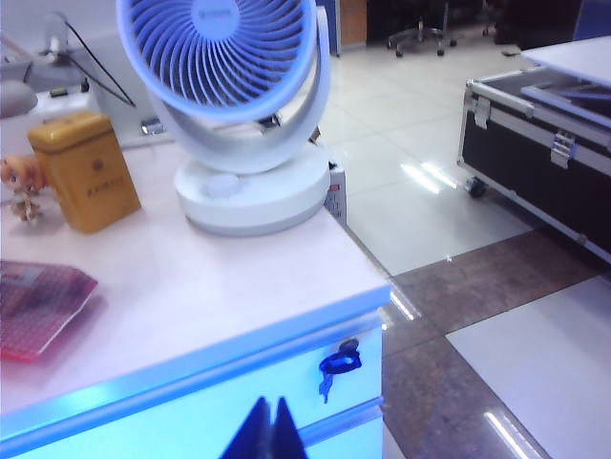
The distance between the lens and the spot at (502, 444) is 106.4 centimeters.
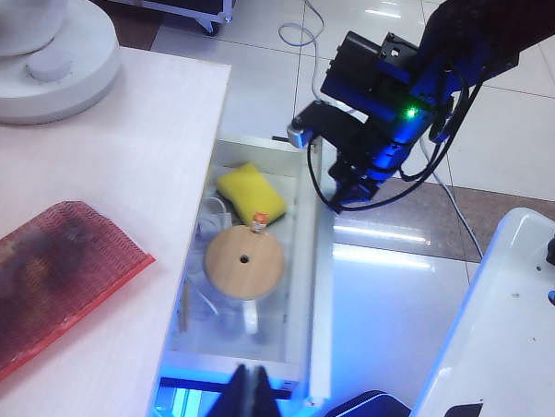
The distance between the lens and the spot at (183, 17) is 189.6 centimeters.
